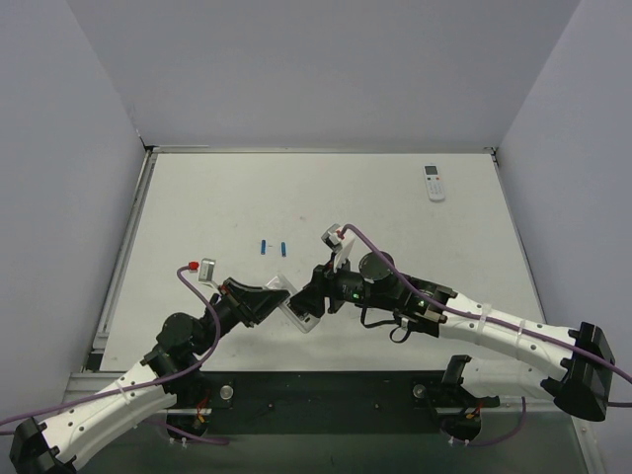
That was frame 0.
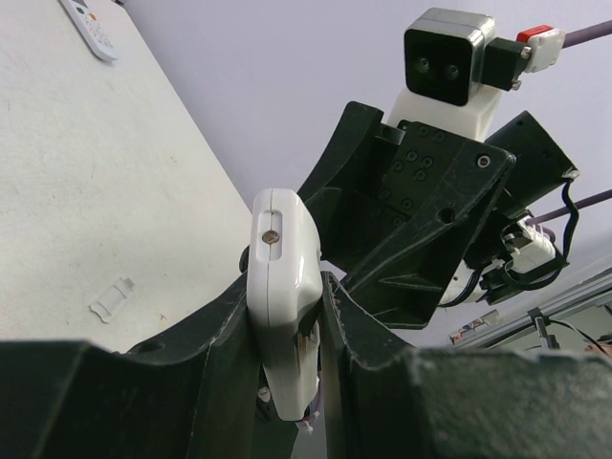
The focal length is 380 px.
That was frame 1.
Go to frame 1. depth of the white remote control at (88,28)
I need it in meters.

0.577 m

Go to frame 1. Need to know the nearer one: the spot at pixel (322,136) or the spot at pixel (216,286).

the spot at pixel (216,286)

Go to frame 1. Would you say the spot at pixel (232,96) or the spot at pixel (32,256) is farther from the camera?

the spot at pixel (232,96)

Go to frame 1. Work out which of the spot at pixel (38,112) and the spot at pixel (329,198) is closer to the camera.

the spot at pixel (329,198)

